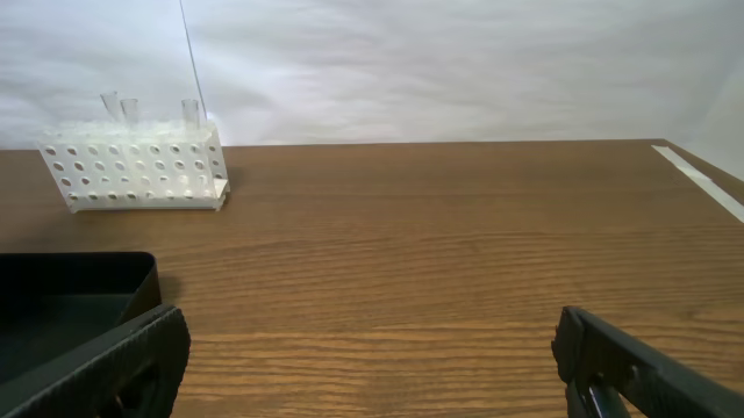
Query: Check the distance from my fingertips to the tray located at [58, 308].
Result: 13.9 inches, roughly.
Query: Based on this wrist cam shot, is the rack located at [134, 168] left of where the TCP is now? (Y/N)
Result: Y
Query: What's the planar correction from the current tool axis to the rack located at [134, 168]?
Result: The sideways and vertical offset from the gripper's axis to the rack located at [134, 168] is 10.9 inches to the left and 3.4 inches down.
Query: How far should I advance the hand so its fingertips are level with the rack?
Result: About 12.8 inches, forward only.
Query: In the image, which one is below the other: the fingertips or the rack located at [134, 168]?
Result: The fingertips appear below the rack located at [134, 168] in the image.
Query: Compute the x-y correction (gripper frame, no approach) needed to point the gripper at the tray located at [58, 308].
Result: It's 10.6 inches to the left and 6.0 inches down.
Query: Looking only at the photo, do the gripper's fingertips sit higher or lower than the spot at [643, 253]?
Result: In the photo, the gripper's fingertips appear lower than the spot at [643, 253].
